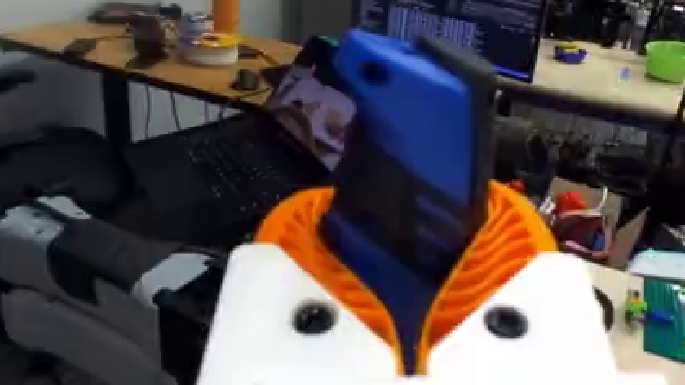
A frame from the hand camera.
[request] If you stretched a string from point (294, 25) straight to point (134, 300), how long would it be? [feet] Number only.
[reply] 10.5
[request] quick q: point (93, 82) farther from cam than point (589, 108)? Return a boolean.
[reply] true
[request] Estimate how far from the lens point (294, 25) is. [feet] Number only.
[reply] 11.2
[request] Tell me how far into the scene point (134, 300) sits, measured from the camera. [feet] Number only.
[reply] 1.3
